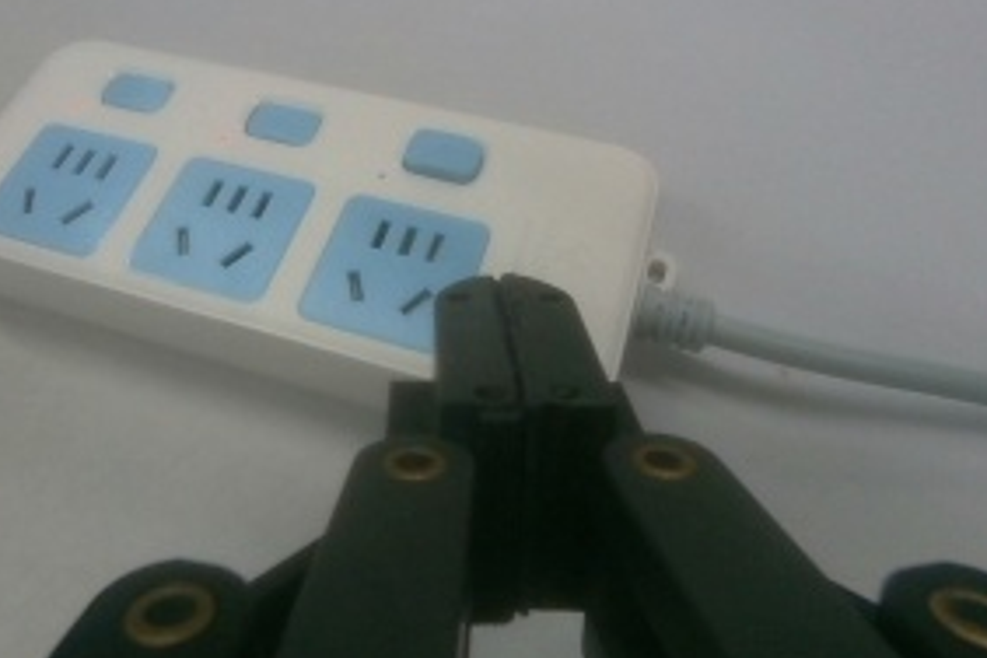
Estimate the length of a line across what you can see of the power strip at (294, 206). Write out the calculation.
Real span ≈ 7.4 cm
Edge pixels: (260, 369), (321, 85)
Apparent span = √((321 - 260)² + (369 - 85)²) = 290 px
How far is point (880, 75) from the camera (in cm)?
22.6
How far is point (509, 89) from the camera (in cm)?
23.0
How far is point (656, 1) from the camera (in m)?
0.25
